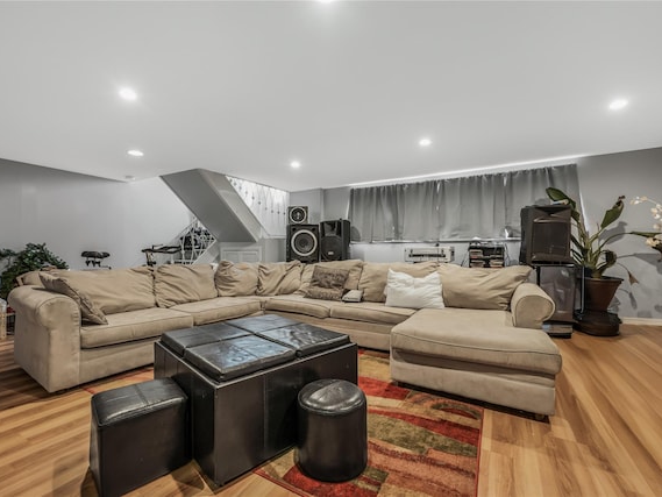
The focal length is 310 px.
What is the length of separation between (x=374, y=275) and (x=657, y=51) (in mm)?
2550

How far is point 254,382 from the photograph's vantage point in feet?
4.36

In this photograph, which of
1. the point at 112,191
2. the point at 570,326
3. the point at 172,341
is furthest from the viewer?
the point at 112,191

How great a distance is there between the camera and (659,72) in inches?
86.1

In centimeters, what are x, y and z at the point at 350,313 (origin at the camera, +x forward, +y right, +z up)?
(294, 18, -62)

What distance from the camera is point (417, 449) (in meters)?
1.49

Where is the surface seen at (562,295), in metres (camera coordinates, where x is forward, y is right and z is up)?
(3.77, 2.77, -0.56)

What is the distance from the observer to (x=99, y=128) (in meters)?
2.92

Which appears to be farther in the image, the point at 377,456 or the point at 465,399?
the point at 465,399

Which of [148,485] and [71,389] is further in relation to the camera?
[71,389]

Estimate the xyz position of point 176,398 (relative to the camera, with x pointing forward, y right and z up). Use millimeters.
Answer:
(1335, -687, -665)

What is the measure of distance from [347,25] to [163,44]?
3.50 ft

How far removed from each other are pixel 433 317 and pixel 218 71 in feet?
7.68

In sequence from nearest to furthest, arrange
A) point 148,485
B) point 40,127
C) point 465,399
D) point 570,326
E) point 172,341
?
point 148,485 → point 172,341 → point 465,399 → point 40,127 → point 570,326

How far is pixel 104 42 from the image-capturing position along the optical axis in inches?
67.5

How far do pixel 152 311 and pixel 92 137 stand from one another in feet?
6.61

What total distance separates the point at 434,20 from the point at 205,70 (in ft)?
4.73

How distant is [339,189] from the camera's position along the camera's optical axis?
6.12 metres

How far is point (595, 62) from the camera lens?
6.65 feet

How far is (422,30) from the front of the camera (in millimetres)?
1719

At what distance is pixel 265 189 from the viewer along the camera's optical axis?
5786mm

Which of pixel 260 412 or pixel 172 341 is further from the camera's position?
pixel 172 341

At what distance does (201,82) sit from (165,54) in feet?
1.11
